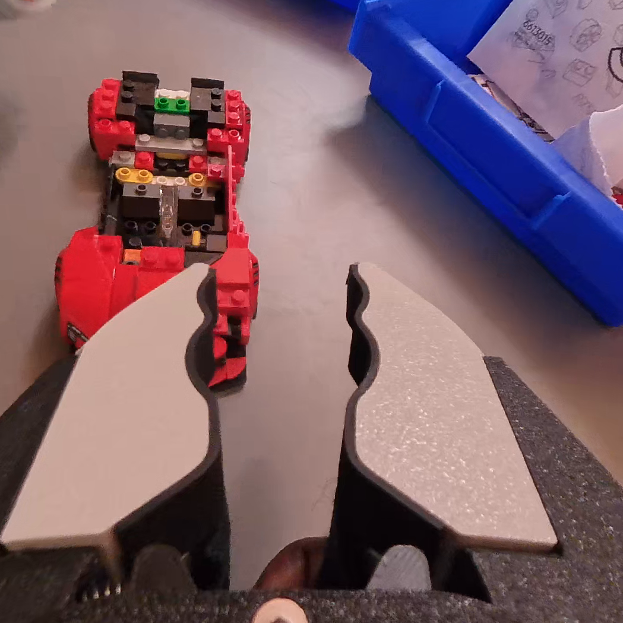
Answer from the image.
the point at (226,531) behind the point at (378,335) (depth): 5.9 cm
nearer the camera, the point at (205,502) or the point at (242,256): the point at (205,502)
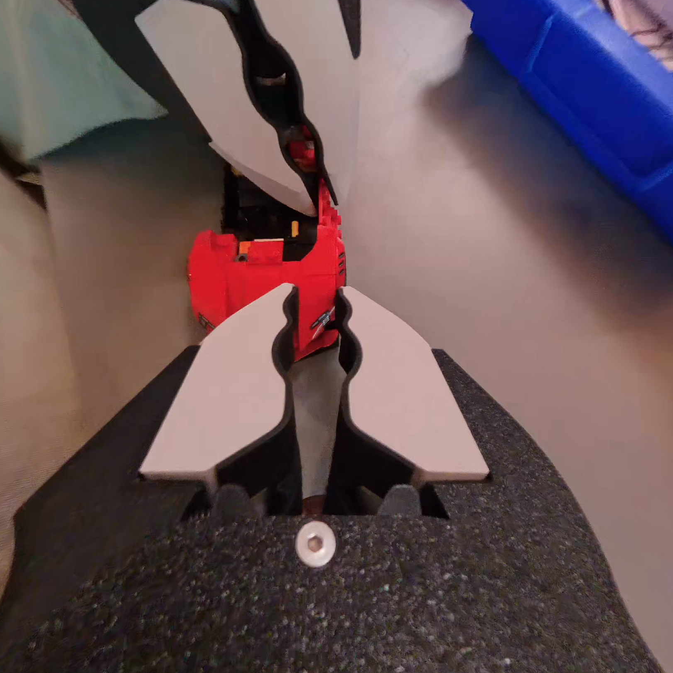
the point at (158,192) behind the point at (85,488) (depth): 12.1 cm
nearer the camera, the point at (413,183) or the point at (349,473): the point at (349,473)
